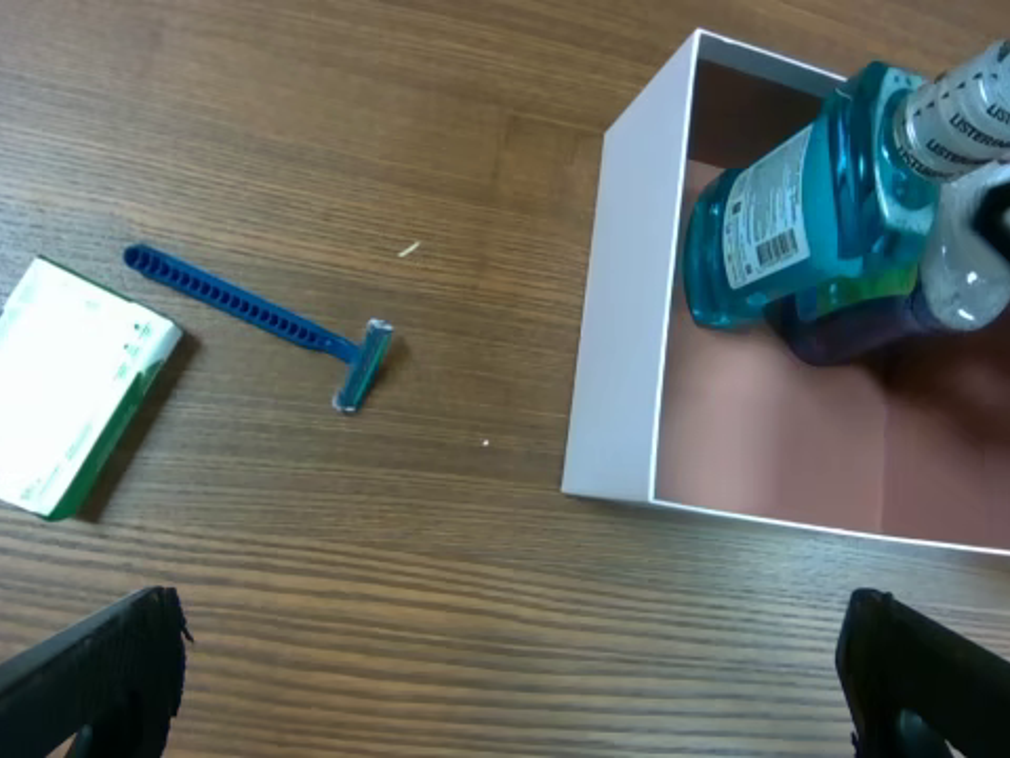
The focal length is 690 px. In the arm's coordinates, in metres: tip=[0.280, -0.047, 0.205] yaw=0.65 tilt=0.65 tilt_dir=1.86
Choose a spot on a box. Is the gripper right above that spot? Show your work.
Box: at (24, 428)
Going straight down, the gripper lands at: (382, 524)
Error right in the image ≈ -0.135 m
Error up in the image ≈ 0.037 m
Image right, in the arm's axes = (cos(yaw), sin(yaw)) = (cos(0.65), sin(0.65)) = (0.796, 0.605)
Image up, in the arm's axes = (-sin(yaw), cos(yaw)) = (-0.605, 0.796)
Move = error right · image right + error up · image up = -0.135 · (0.796, 0.605) + 0.037 · (-0.605, 0.796) = (-0.130, -0.052) m
New position = tip + move = (0.280, -0.047) + (-0.130, -0.052) = (0.150, -0.099) m
Length of the move = √((-0.130)² + (-0.052)²) = 0.140 m
Lined up (within 0.02 m)? 0.140 ≥ 0.02, so no
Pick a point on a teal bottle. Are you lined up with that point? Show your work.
Teal bottle: at (815, 217)
Going straight down, the gripper lands at: (382, 524)
Error right in the image ≈ 0.150 m
Error up in the image ≈ 0.120 m
Image right, in the arm's axes = (cos(yaw), sin(yaw)) = (cos(0.65), sin(0.65)) = (0.796, 0.605)
Image up, in the arm's axes = (-sin(yaw), cos(yaw)) = (-0.605, 0.796)
Move = error right · image right + error up · image up = 0.150 · (0.796, 0.605) + 0.120 · (-0.605, 0.796) = (0.047, 0.186) m
New position = tip + move = (0.280, -0.047) + (0.047, 0.186) = (0.327, 0.139) m
Length of the move = √(0.047² + 0.186²) = 0.192 m
Lined up (within 0.02 m)? 0.192 ≥ 0.02, so no
